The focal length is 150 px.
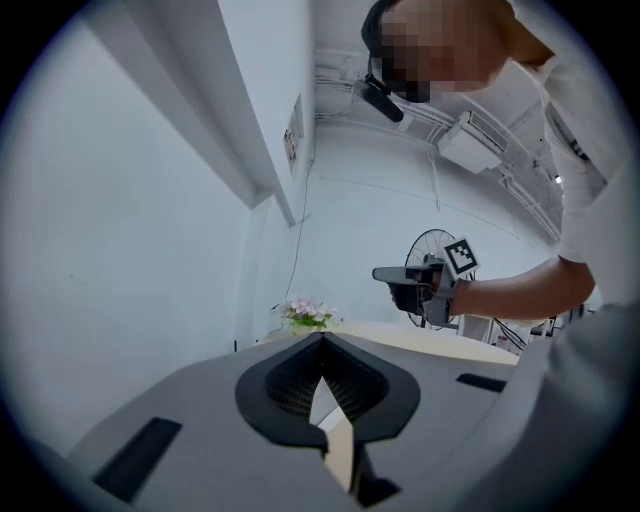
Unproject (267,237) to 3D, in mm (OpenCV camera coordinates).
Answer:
(-308, -112, 886)

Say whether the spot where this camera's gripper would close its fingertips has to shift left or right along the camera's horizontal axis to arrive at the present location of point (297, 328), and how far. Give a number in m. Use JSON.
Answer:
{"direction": "left", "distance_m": 0.079}

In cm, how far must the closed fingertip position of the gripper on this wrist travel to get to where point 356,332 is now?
68.9

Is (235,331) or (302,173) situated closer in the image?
(235,331)

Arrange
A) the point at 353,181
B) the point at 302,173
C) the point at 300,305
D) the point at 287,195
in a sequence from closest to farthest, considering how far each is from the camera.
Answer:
the point at 300,305, the point at 287,195, the point at 302,173, the point at 353,181

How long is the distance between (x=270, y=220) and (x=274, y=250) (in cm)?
24.8

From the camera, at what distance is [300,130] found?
3.701 ft

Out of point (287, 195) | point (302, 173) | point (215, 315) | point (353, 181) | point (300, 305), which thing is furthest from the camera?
point (353, 181)

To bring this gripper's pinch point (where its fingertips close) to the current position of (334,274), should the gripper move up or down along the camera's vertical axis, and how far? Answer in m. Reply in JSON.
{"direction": "down", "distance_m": 0.140}

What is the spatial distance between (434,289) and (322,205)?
1541mm

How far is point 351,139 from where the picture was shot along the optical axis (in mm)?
1729

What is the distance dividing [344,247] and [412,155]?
1.753 m

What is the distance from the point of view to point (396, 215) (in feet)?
5.395

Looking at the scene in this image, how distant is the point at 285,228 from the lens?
1.313 metres

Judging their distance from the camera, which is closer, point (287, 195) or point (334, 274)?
point (287, 195)

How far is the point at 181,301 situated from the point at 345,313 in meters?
1.421

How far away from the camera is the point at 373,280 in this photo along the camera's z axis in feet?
5.100

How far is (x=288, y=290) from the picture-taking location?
1.516 meters

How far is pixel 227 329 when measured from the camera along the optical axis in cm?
67.4

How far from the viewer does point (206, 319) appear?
0.506 metres

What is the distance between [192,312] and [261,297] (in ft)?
1.520

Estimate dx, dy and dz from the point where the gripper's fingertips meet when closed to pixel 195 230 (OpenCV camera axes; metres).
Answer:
(-0.417, -0.138, 0.309)

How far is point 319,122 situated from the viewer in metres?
1.694

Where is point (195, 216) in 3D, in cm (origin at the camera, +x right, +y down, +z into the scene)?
(-40.3, -13.0, 40.8)

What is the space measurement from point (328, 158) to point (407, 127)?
4.456ft

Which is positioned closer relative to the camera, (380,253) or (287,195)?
(287,195)

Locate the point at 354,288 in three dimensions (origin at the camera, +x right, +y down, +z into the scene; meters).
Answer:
(0.380, 0.343, 1.540)
